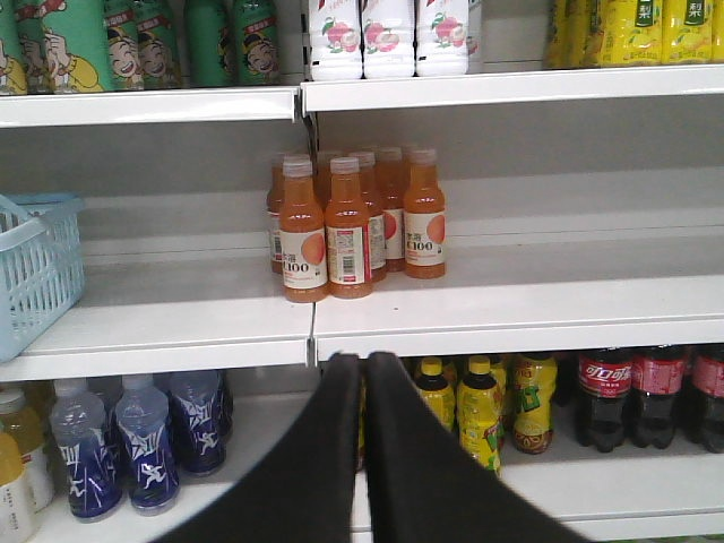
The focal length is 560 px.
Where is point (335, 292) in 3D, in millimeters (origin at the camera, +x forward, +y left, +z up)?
(802, 34, -54)

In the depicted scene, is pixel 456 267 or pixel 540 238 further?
pixel 540 238

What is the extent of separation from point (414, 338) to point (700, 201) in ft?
2.16

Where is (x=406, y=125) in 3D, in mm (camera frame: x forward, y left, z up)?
(956, -82, 223)

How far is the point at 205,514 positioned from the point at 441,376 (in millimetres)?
764

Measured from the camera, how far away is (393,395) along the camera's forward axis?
0.313 feet

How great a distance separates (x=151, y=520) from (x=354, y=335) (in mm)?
423

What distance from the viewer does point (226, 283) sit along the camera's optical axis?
87.3cm

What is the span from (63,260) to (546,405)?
2.450ft

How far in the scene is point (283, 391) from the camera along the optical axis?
110.3 cm

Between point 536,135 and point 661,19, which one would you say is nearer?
point 661,19

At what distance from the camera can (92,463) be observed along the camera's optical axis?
31.37 inches

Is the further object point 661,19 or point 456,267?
point 456,267

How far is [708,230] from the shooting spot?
3.328ft

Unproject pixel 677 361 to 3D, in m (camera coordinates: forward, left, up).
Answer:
(0.866, -0.490, -0.163)

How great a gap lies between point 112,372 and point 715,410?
34.62 inches

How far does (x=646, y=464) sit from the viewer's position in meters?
0.88

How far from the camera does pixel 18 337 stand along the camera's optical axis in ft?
2.17

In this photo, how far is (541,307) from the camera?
0.74m

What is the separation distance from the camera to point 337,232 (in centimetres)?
76.8

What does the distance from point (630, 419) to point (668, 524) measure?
17.0 cm

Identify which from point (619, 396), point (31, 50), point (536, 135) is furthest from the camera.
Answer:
point (536, 135)

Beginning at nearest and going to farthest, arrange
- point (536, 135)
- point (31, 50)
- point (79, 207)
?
point (31, 50)
point (79, 207)
point (536, 135)
